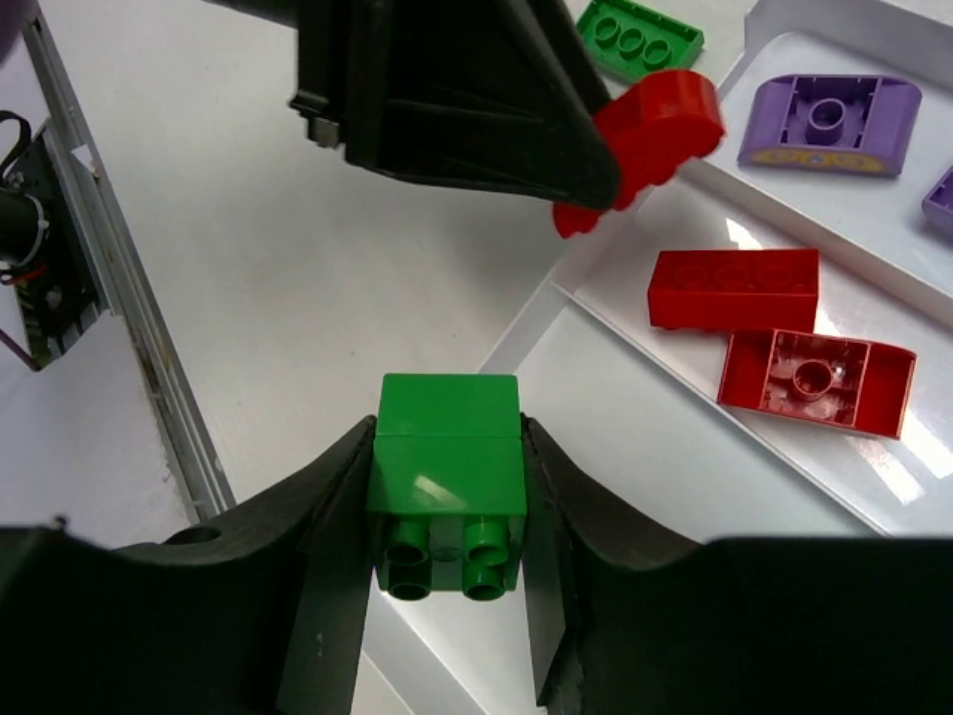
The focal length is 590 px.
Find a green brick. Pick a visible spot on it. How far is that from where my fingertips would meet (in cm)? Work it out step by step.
Where the fingertips would meet: pixel (452, 431), depth ≈ 14.9 cm
Green brick: pixel (422, 405), depth ≈ 13.3 cm
Forward = object depth - fingertip depth = 13.3 - 14.9 = -1.6 cm
Right of the fingertips ≈ -0.6 cm
Down from the fingertips ≈ -0.8 cm
Straight-line distance = √(forward² + right² + down²) = √((-1.6)² + (-0.6)² + (-0.8)²) = 1.9 cm
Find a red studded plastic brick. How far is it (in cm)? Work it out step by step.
Location: (700, 289)
Edge pixels: (733, 250), (733, 329)
Size in the image = 329 - 250 = 79 px
Physical size ≈ 3.2 cm
Depth = focal length × physical size / size in the image = 590 × 3.2 / 79 = 23.9 cm
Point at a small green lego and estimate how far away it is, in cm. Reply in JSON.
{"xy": [444, 490], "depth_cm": 11.6}
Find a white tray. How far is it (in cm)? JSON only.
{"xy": [891, 483], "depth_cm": 22.8}
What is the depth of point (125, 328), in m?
0.470
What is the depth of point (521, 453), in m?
0.123
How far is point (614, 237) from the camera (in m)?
0.289
